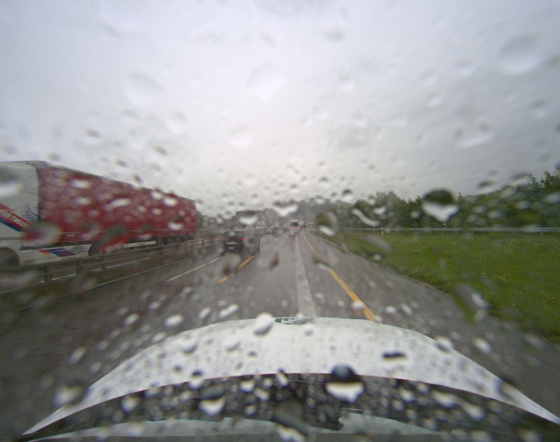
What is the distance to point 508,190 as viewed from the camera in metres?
24.4

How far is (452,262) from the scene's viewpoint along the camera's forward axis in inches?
377

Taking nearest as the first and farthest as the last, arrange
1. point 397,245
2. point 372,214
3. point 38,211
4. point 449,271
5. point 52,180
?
point 449,271 < point 38,211 < point 52,180 < point 397,245 < point 372,214

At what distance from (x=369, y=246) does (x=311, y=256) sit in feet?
23.4

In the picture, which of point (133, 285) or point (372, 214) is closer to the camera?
point (133, 285)

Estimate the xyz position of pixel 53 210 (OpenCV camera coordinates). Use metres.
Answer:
(-8.62, -0.40, 9.84)

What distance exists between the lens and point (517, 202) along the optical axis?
77.7 ft

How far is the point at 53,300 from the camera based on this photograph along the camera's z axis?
18.0 ft

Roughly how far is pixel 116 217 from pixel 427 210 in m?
39.0

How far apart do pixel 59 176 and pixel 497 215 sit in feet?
120

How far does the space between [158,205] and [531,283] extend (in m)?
18.4

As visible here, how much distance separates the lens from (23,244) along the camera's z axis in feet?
28.9

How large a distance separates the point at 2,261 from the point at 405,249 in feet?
56.8

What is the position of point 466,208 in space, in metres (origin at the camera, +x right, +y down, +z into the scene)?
(24.92, -1.67, 31.41)

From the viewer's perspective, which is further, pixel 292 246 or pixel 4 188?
pixel 292 246

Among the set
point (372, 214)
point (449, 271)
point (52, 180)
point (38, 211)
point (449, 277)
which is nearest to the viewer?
point (449, 277)

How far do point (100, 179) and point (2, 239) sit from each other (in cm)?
464

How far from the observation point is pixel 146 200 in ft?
51.3

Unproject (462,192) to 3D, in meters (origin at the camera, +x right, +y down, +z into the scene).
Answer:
(27.50, -4.19, 35.42)

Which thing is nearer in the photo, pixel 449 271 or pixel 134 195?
pixel 449 271

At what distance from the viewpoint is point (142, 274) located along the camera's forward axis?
8.56 metres

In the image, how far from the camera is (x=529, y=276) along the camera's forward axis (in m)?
6.38

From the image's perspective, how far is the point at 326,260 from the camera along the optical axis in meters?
10.6
